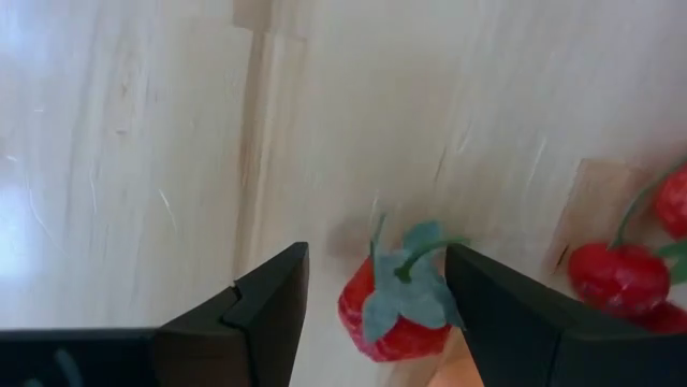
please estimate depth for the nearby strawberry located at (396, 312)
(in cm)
~9.8 cm

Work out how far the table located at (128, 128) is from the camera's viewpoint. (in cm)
~11.2 cm

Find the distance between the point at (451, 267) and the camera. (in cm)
~10.2 cm

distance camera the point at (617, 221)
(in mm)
~113 mm

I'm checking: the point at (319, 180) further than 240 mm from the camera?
no

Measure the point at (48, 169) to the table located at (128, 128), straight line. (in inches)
~1.3 in

